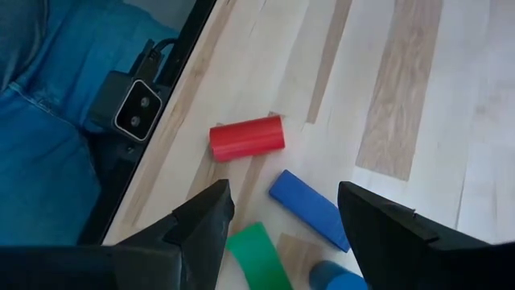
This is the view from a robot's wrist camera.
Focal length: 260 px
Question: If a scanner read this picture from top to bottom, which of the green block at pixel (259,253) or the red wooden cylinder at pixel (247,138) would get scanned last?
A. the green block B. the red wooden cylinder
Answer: A

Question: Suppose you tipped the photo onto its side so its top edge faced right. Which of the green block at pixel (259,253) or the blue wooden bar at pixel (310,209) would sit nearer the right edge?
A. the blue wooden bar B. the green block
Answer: A

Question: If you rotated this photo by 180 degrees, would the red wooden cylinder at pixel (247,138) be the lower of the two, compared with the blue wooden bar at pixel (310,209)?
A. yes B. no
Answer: A

